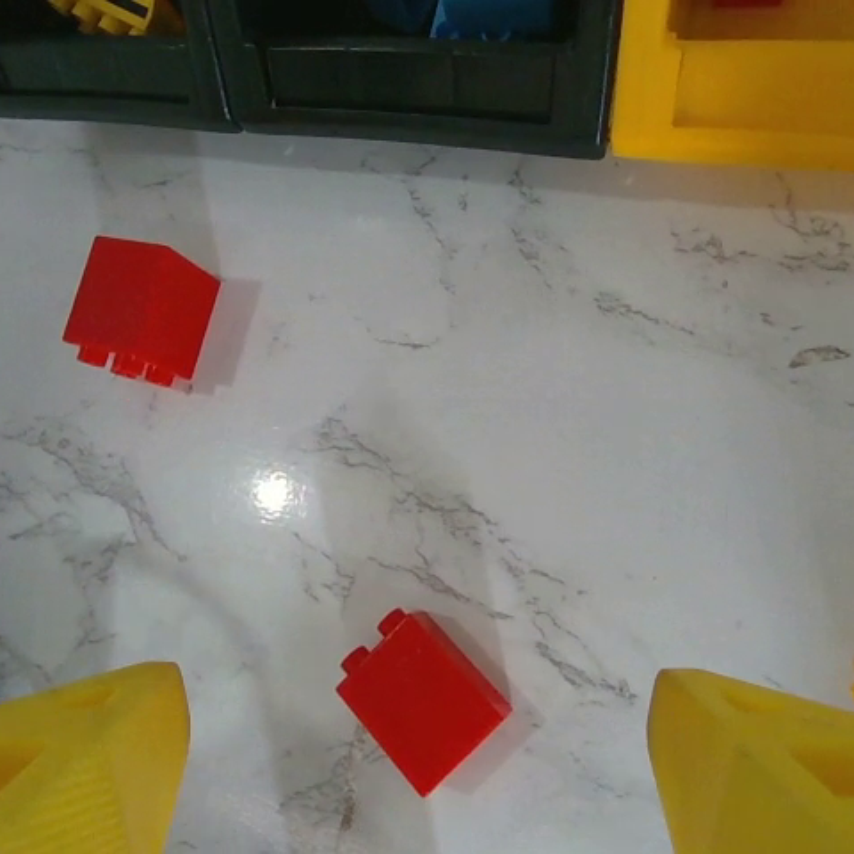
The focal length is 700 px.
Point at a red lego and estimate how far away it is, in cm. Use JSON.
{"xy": [424, 700], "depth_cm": 19.1}
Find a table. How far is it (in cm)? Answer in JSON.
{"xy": [646, 445], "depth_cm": 20.0}
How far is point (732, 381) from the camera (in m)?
0.197
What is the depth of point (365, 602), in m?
0.217
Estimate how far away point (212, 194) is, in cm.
26.5
